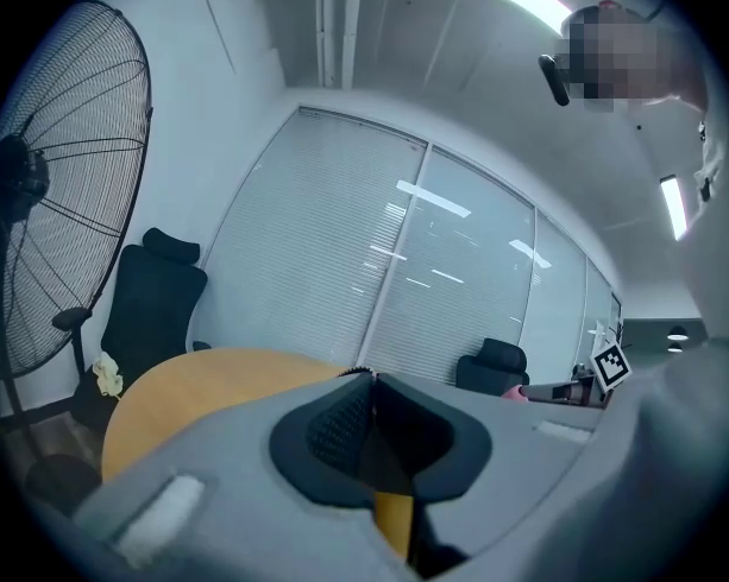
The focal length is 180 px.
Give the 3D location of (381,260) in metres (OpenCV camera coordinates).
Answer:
(0.093, -0.171, 0.997)

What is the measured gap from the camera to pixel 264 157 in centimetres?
96.1

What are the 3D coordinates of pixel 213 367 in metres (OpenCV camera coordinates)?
(-0.475, 0.242, 0.446)

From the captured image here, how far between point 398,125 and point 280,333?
1655 mm

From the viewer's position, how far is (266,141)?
955 millimetres

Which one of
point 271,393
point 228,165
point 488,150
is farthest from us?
point 488,150

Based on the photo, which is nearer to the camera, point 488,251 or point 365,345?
point 365,345

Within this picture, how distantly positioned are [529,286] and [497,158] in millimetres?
1134

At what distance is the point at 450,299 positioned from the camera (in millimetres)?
1020

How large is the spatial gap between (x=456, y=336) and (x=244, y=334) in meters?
1.25

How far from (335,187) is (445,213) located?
0.71 metres

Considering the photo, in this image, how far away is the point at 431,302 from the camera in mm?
1009

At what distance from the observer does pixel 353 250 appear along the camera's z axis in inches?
38.83

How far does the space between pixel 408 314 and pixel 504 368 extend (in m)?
0.75

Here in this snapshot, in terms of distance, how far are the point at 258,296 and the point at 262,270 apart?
0.485 feet

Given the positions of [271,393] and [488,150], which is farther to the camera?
[488,150]

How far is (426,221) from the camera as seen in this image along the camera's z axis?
103.2 centimetres

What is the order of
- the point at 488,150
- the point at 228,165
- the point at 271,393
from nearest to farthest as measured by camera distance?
1. the point at 271,393
2. the point at 228,165
3. the point at 488,150

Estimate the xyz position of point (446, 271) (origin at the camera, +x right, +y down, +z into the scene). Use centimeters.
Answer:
(49.7, -11.9, 102.6)

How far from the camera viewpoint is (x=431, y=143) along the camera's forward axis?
41.50 inches

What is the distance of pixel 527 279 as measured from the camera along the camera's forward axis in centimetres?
108.7

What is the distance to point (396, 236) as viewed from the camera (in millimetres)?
1013
